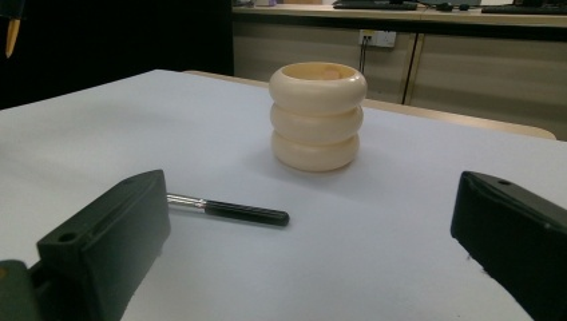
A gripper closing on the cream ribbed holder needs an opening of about 3.8 inches.
